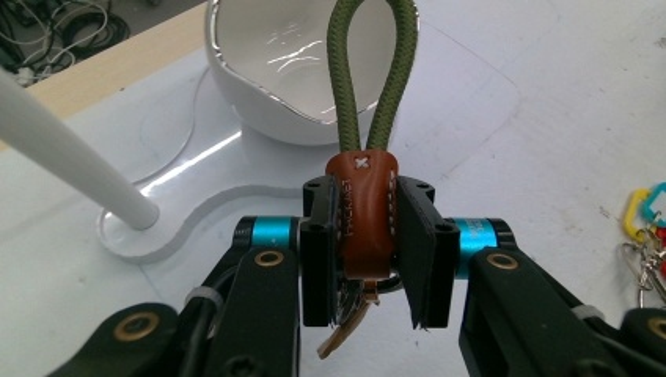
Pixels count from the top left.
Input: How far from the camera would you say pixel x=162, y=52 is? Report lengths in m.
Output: 0.336 meters
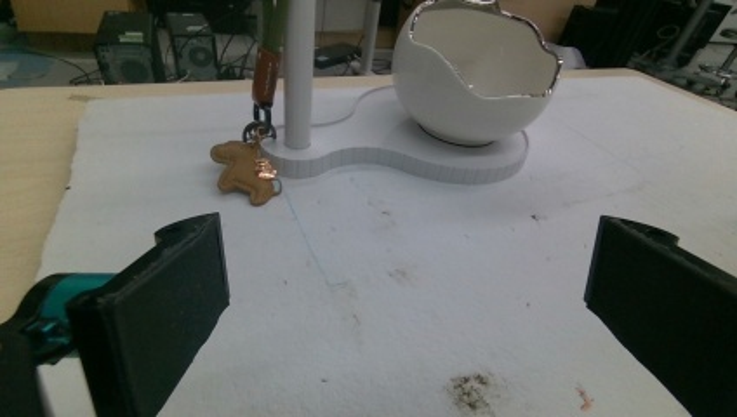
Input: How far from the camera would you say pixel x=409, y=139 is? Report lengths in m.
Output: 0.321 meters
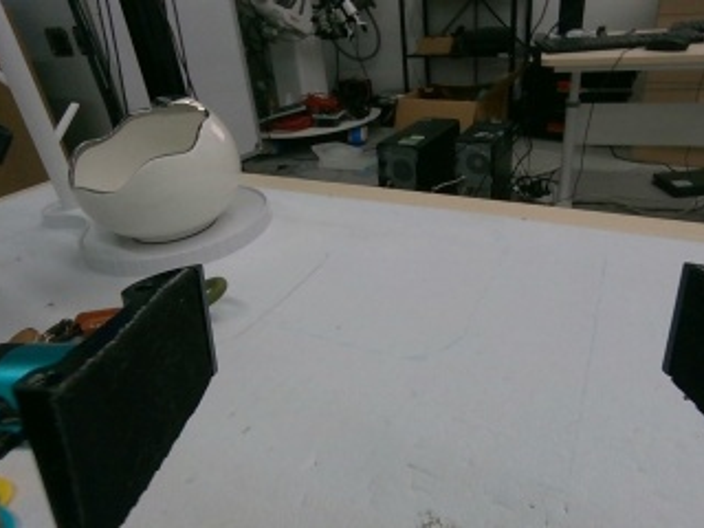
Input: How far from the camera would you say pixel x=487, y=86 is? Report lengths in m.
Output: 2.723 meters
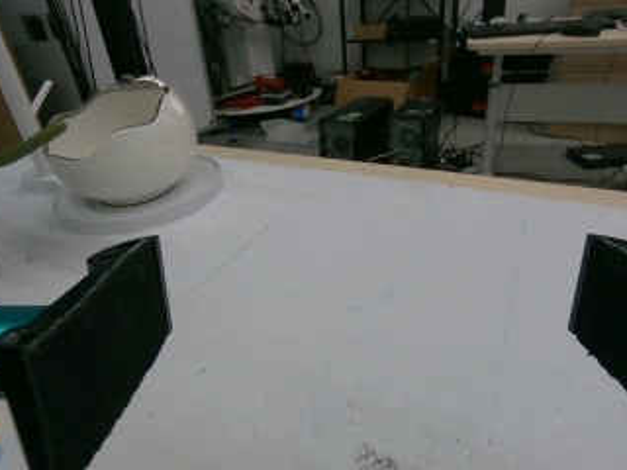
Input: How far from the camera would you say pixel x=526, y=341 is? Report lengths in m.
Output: 0.235 meters
